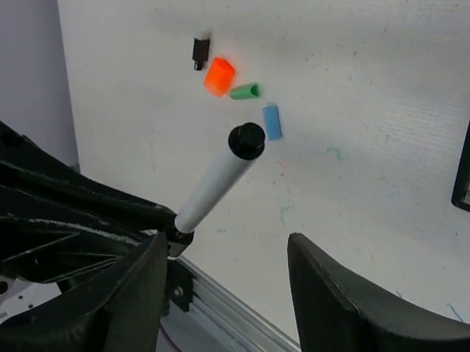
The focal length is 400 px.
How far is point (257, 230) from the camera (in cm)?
42.8
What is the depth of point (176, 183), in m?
0.526
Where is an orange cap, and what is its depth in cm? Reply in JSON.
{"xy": [219, 79], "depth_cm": 39.2}
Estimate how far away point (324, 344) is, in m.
0.097
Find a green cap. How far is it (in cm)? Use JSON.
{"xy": [244, 92], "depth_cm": 37.5}
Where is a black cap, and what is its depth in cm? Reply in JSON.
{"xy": [246, 140], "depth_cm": 9.6}
